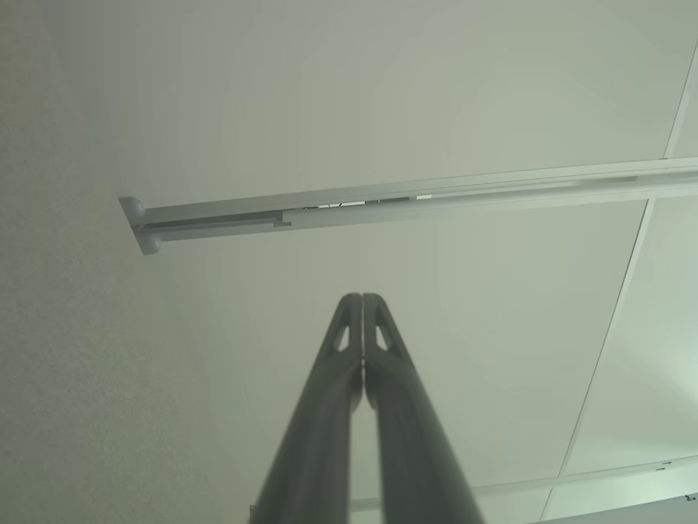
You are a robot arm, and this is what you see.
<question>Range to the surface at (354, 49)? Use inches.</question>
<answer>Looks like 22.6 inches.</answer>
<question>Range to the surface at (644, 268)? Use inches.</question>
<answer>Looks like 30.4 inches.</answer>
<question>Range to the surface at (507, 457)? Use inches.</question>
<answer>Looks like 41.8 inches.</answer>
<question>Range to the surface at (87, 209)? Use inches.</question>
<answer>Looks like 13.1 inches.</answer>
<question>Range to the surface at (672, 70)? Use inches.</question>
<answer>Looks like 23.3 inches.</answer>
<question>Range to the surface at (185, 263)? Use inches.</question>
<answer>Looks like 29.4 inches.</answer>
